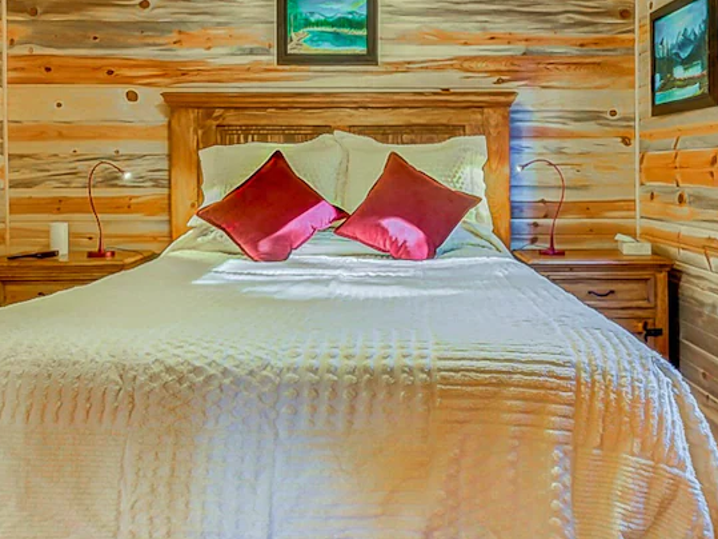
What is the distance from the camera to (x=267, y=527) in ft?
4.07

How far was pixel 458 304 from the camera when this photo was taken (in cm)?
165

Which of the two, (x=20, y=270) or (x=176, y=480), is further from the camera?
(x=20, y=270)

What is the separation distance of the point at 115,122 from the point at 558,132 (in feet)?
7.82

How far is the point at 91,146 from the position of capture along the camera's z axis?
3468 millimetres

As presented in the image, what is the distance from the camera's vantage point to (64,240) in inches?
130

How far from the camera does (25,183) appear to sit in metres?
3.48

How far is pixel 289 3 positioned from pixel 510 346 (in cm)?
272

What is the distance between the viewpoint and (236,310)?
5.26 feet

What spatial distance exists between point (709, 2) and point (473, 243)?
1.43 m

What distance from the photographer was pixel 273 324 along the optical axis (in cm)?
145

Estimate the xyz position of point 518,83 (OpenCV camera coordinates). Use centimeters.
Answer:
(86, -100, 350)

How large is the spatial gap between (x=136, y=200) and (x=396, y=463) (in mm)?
2710

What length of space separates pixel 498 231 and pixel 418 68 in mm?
964

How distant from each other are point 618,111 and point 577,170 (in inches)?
15.1

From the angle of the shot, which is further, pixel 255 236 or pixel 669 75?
pixel 669 75

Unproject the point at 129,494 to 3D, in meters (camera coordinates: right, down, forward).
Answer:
(-0.42, 0.41, 1.23)

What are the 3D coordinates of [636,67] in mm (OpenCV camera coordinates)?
(1482, -1087, 3511)

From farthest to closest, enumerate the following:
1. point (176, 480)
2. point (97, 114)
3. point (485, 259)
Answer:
point (97, 114)
point (485, 259)
point (176, 480)

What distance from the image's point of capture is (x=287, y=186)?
2.79 meters

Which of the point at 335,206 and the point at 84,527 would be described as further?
the point at 335,206

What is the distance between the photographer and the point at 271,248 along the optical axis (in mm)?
2550

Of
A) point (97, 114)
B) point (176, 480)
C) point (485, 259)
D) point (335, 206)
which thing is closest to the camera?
point (176, 480)
